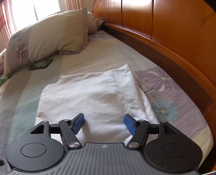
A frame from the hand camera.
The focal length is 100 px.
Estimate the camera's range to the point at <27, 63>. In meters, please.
0.477 m

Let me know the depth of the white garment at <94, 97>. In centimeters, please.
19.8 cm

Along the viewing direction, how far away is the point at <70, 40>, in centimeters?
43.7 cm

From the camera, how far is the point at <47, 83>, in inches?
12.3 in

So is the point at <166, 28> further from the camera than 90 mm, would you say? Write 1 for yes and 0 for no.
1

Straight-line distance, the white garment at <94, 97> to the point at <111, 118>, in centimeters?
6.0 cm

